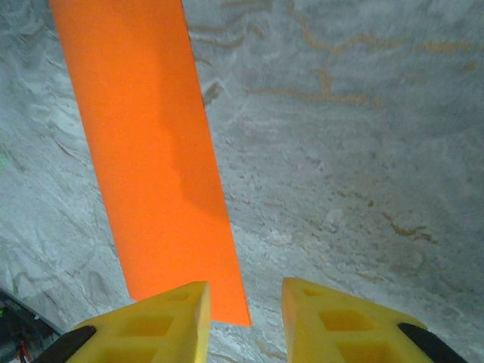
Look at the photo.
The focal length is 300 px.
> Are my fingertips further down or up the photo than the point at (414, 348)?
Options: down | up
up
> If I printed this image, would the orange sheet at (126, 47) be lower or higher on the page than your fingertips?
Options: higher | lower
higher
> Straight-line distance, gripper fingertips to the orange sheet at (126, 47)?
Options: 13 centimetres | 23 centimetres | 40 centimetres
13 centimetres
